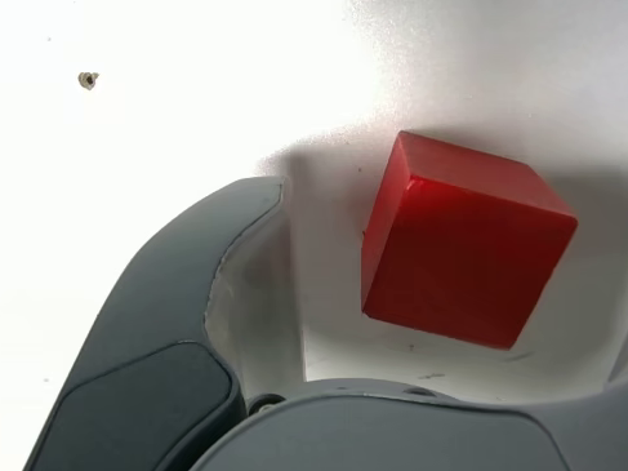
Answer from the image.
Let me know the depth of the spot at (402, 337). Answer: 18.1 cm
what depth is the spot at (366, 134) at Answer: 15.1 cm
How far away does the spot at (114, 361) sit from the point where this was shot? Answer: 7.3 cm
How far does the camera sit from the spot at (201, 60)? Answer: 14.4 cm
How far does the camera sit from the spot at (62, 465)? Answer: 6.0 cm
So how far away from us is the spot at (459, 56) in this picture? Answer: 14.0 cm
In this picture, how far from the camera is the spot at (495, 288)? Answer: 12.4 cm
